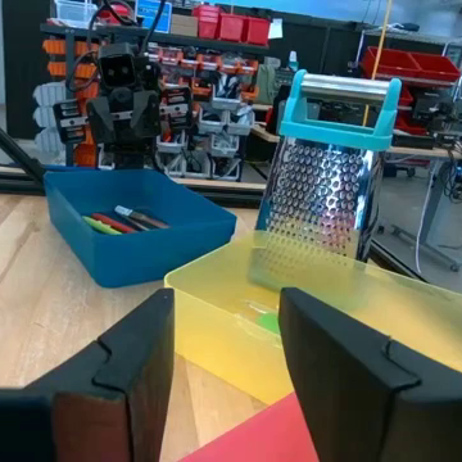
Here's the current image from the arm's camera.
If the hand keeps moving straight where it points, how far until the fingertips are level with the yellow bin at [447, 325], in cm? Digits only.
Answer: 22.8
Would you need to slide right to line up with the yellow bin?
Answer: Yes.
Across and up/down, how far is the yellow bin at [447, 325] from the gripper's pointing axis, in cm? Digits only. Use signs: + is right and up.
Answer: (22.8, -15.5)
